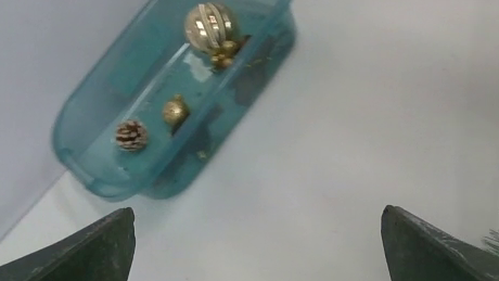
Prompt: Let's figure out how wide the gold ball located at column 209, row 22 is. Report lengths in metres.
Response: 0.071

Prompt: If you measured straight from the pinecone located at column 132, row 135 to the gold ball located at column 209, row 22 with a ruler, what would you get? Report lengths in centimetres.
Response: 18.5

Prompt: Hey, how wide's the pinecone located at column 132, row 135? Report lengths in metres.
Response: 0.042

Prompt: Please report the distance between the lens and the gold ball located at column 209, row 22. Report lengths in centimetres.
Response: 56.8

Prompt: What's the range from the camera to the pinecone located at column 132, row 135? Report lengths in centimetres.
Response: 57.8

